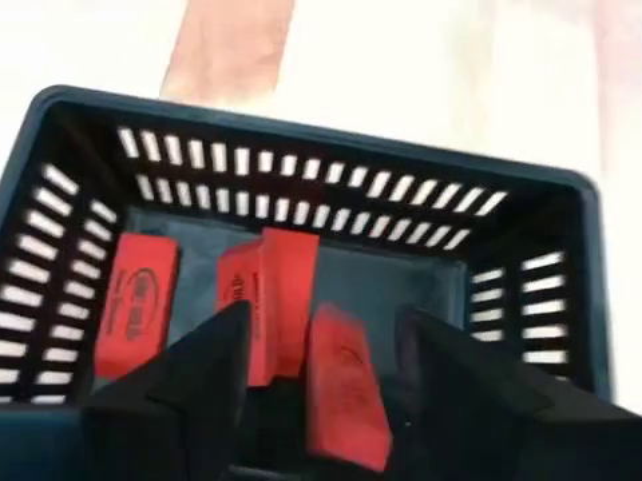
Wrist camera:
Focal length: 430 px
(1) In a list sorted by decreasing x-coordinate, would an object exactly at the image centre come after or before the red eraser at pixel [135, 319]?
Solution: before
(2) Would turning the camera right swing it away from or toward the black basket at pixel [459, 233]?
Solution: toward
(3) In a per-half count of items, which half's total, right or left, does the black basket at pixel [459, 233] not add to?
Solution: left
